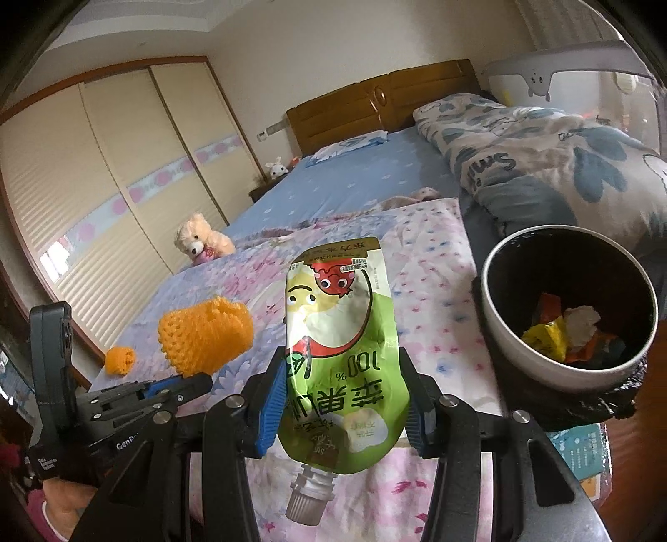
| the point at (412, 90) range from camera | 1.65 m. |
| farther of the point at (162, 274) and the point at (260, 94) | The point at (260, 94). |
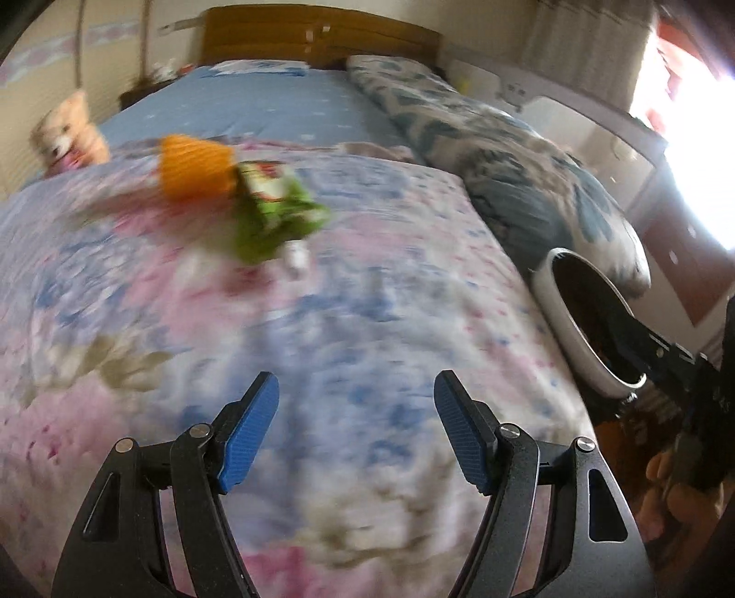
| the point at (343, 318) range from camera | 0.18 m. |
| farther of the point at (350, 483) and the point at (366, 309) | The point at (366, 309). |
